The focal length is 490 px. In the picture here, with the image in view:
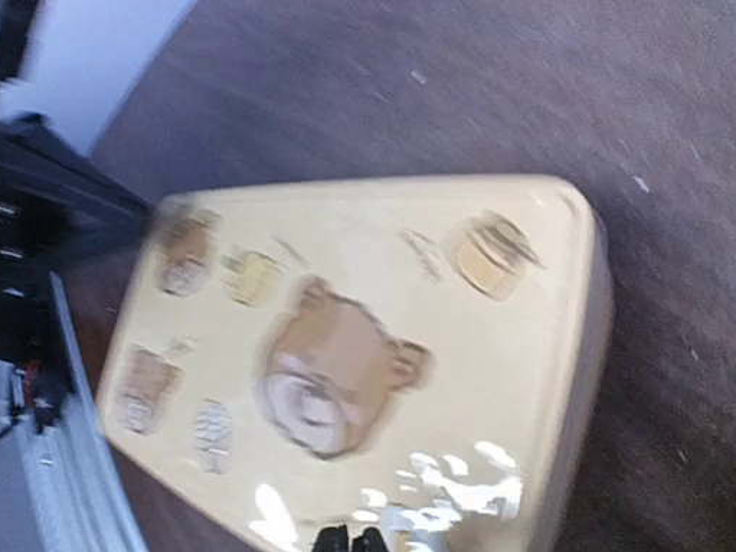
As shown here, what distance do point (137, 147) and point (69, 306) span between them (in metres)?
0.151

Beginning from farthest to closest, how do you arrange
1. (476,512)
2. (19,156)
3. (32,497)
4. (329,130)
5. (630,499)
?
(32,497), (329,130), (19,156), (630,499), (476,512)

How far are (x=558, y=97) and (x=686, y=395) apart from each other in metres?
0.122

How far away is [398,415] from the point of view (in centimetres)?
11.9

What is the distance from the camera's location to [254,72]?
31.1cm

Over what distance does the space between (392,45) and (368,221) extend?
0.146m

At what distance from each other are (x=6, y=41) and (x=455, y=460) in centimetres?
21.5

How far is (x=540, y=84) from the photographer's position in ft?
0.606

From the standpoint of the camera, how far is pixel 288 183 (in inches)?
9.87

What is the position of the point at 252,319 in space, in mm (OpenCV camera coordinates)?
(-38, 14, 159)

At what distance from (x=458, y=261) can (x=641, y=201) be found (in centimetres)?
7.9

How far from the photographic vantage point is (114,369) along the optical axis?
0.198 metres

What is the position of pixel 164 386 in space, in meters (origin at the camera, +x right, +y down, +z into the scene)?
(-0.078, 0.043, 0.173)

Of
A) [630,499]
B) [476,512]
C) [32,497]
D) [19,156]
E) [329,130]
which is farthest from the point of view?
[32,497]

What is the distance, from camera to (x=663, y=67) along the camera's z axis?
0.156 metres

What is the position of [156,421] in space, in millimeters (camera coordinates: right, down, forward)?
(-81, 56, 170)

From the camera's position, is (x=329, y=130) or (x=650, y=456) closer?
(x=650, y=456)

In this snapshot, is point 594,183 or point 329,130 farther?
point 329,130

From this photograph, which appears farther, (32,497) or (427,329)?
(32,497)

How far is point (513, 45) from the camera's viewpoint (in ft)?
0.651

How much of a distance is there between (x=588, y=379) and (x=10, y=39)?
23.6cm

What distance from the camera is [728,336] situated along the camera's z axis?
0.120 metres

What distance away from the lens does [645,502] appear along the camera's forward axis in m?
0.119
